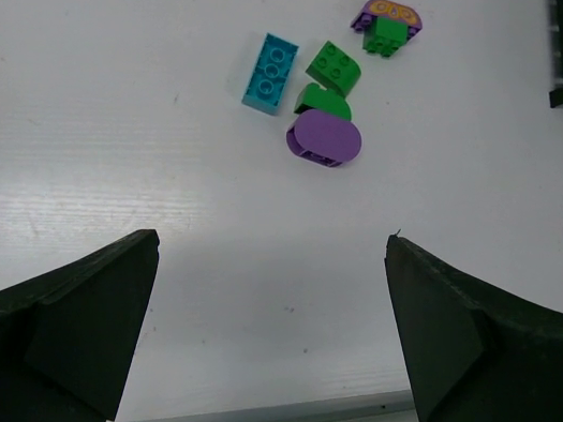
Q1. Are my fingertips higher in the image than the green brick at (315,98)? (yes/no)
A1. No

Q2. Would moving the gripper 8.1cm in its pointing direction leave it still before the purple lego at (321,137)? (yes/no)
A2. Yes

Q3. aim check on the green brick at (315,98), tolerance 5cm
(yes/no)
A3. No

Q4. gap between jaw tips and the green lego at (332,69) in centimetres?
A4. 27.6cm

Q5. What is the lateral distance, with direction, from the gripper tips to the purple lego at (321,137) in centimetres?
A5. 3.5cm right

